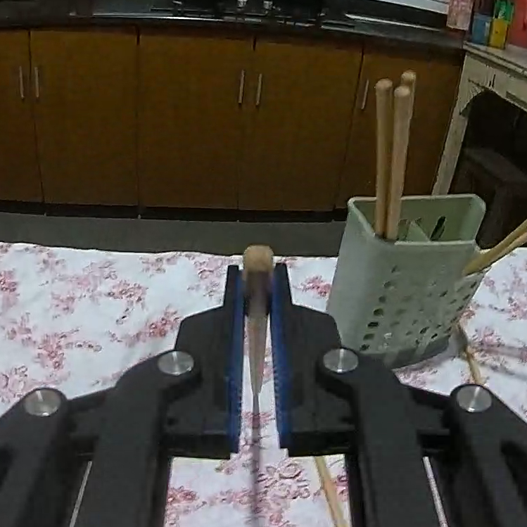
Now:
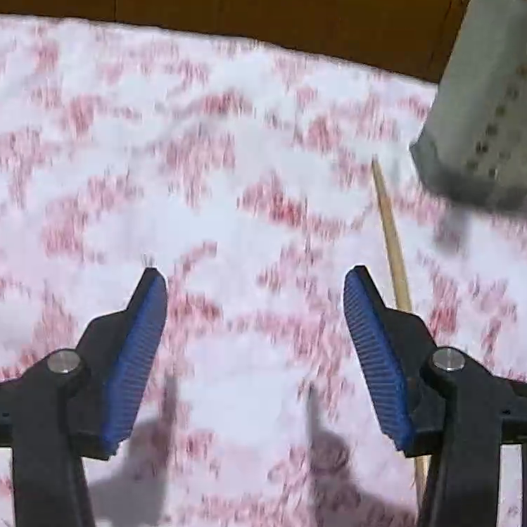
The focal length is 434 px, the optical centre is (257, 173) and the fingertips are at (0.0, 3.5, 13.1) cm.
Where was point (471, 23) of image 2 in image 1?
[344, 249]
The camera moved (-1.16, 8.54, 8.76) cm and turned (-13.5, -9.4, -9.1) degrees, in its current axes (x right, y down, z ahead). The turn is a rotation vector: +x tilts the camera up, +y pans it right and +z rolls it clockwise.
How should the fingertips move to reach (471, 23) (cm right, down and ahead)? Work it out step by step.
Match in image 1: (344, 249)
Lens distortion: too large to triangulate
Depth by eye ≈ 22.8 cm
Right of the camera ≈ 12.9 cm
Down from the camera ≈ -9.1 cm
Offset = (right, down, depth) - fingertips = (12.9, -9.1, 22.8) - (0.0, 3.5, 13.1) = (12.9, -12.6, 9.7) cm
Between the fingers? no
